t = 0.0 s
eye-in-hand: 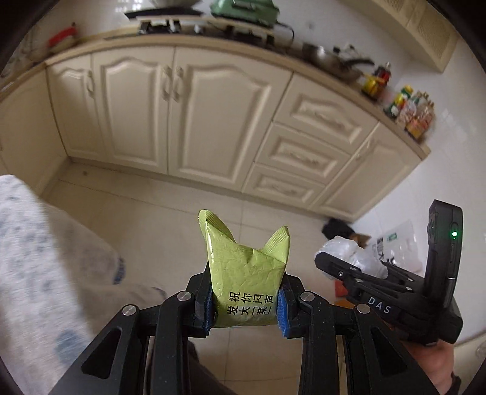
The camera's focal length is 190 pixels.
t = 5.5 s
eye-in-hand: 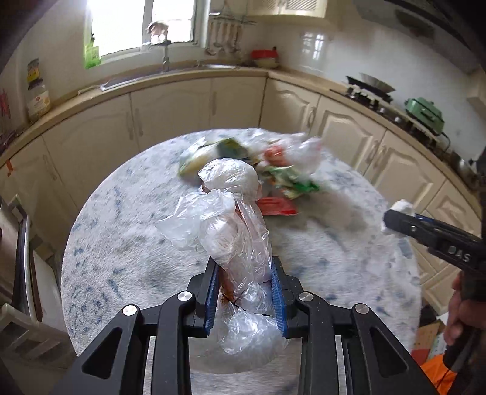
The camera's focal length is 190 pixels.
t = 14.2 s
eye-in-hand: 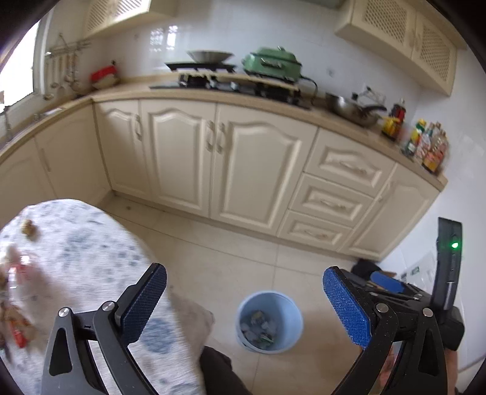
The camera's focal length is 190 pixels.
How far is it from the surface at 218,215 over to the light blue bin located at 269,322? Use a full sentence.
The actual distance between the surface at 218,215 and the light blue bin located at 269,322 is close to 0.619 m.
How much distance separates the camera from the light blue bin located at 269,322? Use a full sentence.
The light blue bin located at 269,322 is at a depth of 0.719 m.
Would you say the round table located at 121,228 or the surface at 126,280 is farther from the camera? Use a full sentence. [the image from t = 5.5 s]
Comparing the round table located at 121,228 with the surface at 126,280, the object at greater depth is the round table located at 121,228.
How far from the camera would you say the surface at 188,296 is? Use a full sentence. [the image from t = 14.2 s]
By my estimate, the surface at 188,296 is 0.802 m from the camera.
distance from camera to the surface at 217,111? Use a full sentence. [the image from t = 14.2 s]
The camera sees the surface at 217,111 at a depth of 0.674 m.
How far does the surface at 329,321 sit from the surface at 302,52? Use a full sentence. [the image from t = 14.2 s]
As the crow flies, the surface at 302,52 to the surface at 329,321 is 1.465 m.
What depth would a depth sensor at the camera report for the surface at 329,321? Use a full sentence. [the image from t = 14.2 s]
The distance between the lens and the surface at 329,321 is 0.784 m.
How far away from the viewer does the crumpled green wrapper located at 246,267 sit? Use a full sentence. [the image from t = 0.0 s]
Measured from the camera, the crumpled green wrapper located at 246,267 is 0.086 m away.
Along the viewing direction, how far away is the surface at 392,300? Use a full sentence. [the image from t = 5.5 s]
The camera is separated from the surface at 392,300 by 0.174 m.
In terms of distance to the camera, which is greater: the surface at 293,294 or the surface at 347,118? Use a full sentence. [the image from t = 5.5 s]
As for the surface at 293,294 and the surface at 347,118, the farther away is the surface at 347,118.
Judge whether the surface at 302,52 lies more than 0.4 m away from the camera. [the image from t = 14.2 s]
yep
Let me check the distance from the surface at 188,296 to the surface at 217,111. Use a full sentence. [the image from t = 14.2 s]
The surface at 217,111 lies at a distance from the surface at 188,296 of about 0.802 m.
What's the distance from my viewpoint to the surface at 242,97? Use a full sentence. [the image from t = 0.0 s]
The distance between the camera and the surface at 242,97 comes out to 0.577 m.
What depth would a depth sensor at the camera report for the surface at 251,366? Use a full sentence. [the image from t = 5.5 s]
The range from the camera to the surface at 251,366 is 0.078 m.
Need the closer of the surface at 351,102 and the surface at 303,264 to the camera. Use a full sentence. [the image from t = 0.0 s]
Of the surface at 351,102 and the surface at 303,264, the shallower in depth is the surface at 351,102.
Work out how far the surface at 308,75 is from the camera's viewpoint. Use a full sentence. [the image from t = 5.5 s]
Relative to the camera, the surface at 308,75 sits at a depth of 1.148 m.
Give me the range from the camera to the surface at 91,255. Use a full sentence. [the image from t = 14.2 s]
The surface at 91,255 is at a depth of 0.190 m.
